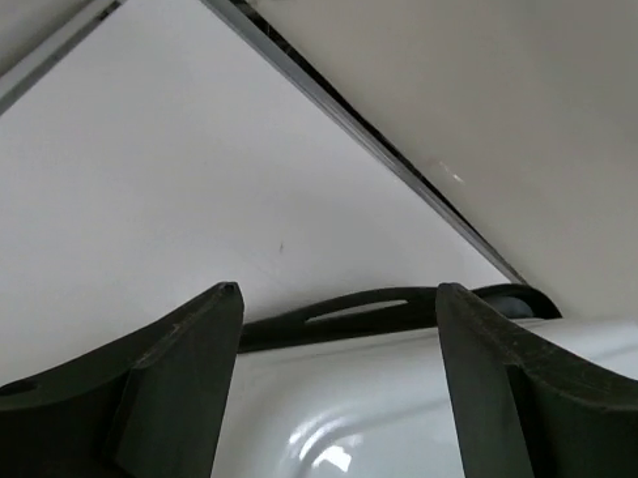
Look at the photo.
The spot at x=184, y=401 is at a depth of 10.3 centimeters.
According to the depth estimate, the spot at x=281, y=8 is 47.1 centimeters from the camera.
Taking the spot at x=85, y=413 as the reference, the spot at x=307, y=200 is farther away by 42.6 centimeters.
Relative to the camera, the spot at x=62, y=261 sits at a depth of 37.4 centimeters.
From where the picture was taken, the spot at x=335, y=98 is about 53.4 centimeters away.
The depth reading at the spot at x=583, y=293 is 61.0 centimeters.
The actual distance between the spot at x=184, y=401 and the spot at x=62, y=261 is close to 31.3 centimeters.
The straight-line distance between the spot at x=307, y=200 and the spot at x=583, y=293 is 37.3 centimeters.
